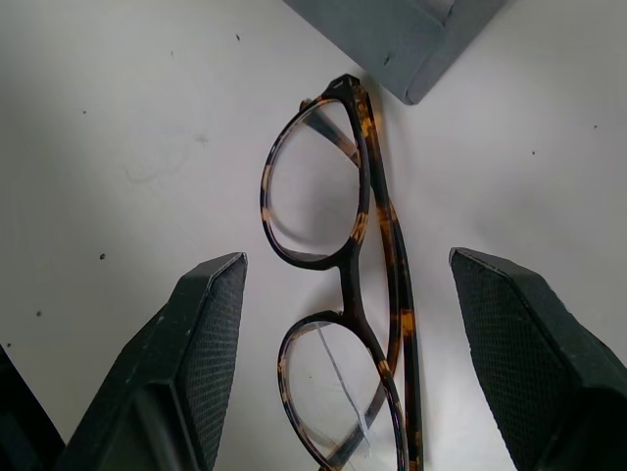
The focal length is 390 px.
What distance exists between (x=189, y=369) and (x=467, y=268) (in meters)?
0.07

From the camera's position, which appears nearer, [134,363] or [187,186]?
[134,363]

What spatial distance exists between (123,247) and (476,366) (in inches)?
5.56

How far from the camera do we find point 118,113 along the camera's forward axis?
0.17m

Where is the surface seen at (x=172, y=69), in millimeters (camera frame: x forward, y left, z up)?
(164, 58, 70)

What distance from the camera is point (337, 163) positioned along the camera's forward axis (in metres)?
0.14

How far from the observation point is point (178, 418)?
2.39 inches

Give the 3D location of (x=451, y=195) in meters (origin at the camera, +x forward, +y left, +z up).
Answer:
(0.128, -0.047, 0.013)

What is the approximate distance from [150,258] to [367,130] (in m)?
0.10

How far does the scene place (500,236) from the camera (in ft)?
0.40

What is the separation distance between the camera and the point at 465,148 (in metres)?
0.13

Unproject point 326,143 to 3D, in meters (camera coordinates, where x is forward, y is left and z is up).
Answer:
(0.141, -0.007, 0.033)

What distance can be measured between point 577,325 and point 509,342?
0.041 feet

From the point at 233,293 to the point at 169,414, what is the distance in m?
0.03

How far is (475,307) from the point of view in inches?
3.53

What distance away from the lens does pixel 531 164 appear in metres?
0.12

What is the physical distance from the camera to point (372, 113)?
13.3 centimetres

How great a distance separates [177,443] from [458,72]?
5.16 inches

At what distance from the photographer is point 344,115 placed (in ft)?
0.46

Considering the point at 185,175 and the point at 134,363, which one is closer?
the point at 134,363
